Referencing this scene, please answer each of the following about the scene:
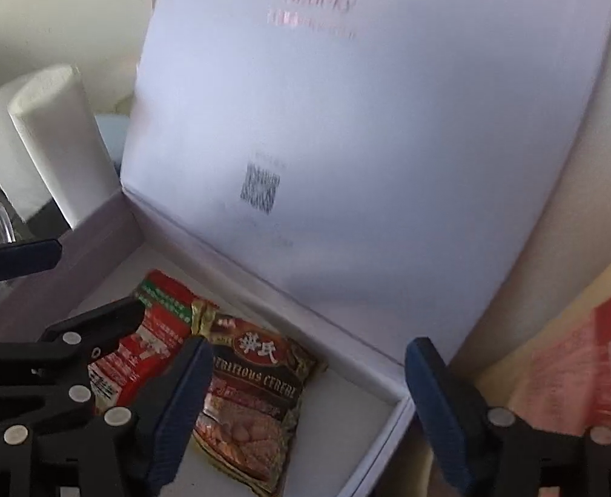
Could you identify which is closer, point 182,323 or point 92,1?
point 182,323

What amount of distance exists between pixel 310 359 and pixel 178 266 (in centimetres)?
11.5

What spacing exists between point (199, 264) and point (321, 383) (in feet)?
0.339

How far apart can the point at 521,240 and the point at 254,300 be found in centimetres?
14.2

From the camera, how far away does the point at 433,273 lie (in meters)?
0.147

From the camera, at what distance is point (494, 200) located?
12.6cm

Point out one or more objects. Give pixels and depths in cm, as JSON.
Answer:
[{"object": "raised lid", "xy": [370, 97], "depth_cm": 13.9}]

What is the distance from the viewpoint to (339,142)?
15.1 cm

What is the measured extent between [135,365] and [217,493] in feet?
0.286

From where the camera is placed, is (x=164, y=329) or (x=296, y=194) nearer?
(x=296, y=194)

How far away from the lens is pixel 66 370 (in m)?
0.099

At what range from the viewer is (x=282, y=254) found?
184 millimetres

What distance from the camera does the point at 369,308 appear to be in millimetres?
168

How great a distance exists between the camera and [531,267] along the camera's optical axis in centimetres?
12.8

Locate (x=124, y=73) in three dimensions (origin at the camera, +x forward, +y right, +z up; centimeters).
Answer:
(42.0, -24.6, 23.6)

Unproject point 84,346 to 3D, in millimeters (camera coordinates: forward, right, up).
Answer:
(108, -76, -34)

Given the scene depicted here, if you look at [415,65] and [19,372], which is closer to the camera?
[19,372]

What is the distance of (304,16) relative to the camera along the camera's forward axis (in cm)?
14.1
